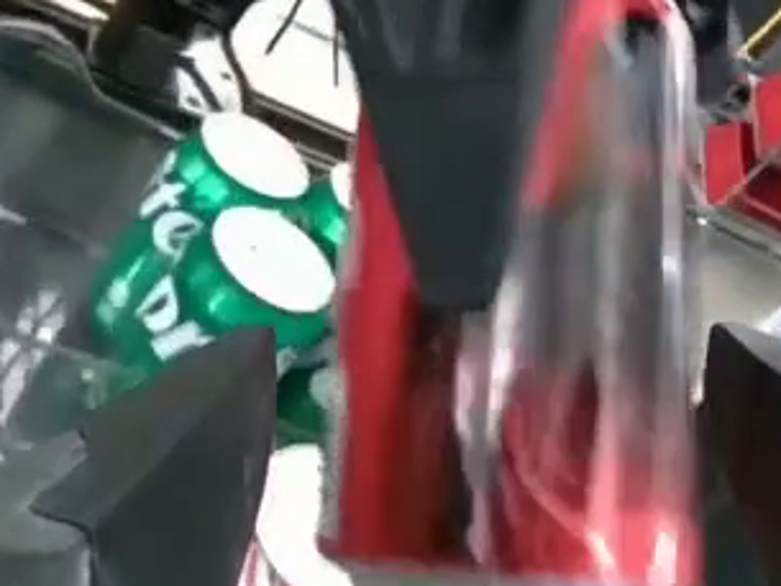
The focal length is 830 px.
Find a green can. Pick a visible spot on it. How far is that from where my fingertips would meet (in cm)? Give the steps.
Where the fingertips would meet: pixel (494, 357), depth ≈ 10.9 cm
Green can: pixel (231, 165), depth ≈ 36.3 cm
Forward = object depth - fingertip depth = 36.3 - 10.9 = 25.4 cm
Right of the fingertips ≈ -9.0 cm
Down from the fingertips ≈ -4.1 cm
Distance = √(forward² + right² + down²) = √(25.4² + (-9.0)² + (-4.1)²) = 27.3 cm
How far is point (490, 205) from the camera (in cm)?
12.9
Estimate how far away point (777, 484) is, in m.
0.086
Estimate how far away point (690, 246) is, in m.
0.143
